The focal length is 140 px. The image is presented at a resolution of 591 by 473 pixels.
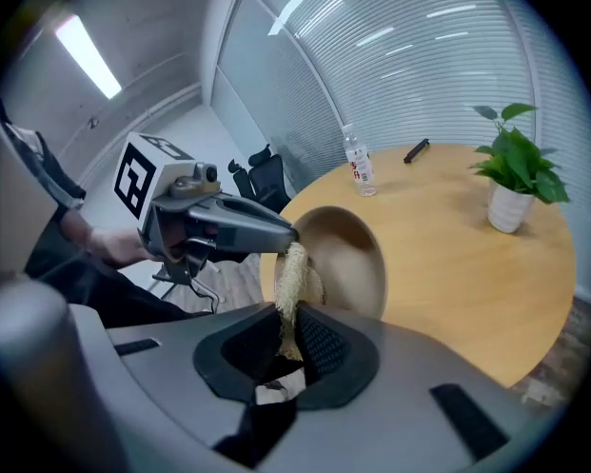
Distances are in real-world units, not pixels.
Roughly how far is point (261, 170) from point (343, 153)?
34.63 inches

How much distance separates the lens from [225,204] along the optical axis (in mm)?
149

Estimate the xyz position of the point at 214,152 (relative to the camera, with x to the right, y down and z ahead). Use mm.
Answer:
(-1518, -1567, 2239)

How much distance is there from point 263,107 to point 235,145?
1.380 metres

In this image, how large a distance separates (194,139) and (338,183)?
2.952m

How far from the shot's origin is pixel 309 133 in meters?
1.149

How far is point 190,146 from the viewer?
80.08 inches

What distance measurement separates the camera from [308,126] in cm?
109.0

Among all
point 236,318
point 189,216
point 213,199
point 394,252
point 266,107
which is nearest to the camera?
point 236,318

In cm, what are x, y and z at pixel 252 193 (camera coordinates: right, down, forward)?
(-63.3, -63.2, 201.7)

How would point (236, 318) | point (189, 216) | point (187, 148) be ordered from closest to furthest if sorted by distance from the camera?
point (236, 318) → point (189, 216) → point (187, 148)

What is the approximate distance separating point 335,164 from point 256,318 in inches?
55.31

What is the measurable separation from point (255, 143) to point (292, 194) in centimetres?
97.2

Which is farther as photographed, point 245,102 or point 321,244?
point 245,102

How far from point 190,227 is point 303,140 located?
150.1cm

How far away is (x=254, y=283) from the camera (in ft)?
5.155

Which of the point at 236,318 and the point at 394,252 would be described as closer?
the point at 236,318

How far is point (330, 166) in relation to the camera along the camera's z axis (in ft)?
4.180

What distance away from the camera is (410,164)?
44.6 cm

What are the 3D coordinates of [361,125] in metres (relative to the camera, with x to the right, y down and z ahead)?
(0.434, -0.725, 0.747)

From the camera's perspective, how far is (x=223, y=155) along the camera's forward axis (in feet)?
7.577

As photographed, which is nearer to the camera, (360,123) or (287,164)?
(360,123)

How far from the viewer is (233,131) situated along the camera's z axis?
2.053 metres
